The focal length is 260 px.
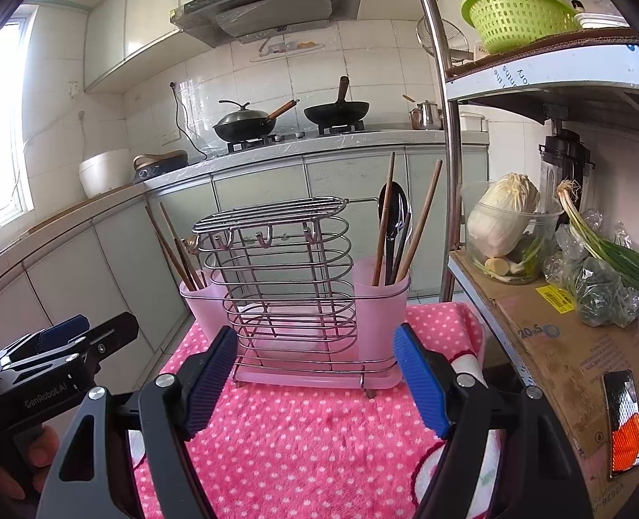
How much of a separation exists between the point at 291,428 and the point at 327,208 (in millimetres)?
260

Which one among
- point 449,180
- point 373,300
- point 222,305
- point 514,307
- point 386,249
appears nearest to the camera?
point 373,300

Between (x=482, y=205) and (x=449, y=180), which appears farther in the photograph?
(x=449, y=180)

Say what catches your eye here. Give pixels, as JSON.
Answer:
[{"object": "utensil rack", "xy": [293, 293]}]

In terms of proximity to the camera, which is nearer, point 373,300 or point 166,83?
point 373,300

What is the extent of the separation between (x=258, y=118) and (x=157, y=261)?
0.837 metres

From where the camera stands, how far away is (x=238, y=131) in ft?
3.565

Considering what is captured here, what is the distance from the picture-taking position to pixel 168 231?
1.097 m

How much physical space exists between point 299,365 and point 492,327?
1.094 ft

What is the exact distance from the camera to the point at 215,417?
0.290 metres

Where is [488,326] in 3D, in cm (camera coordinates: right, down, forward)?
(30.7, 12.1, 39.0)

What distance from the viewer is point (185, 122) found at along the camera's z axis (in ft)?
4.432

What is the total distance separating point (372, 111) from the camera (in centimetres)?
130.3

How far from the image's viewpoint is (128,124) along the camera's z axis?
4.367ft

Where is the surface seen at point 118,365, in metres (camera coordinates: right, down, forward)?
(-0.784, 0.416, 0.732)

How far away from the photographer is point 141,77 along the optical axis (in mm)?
1112

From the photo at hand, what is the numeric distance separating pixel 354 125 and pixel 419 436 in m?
1.184

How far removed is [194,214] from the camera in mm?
1056
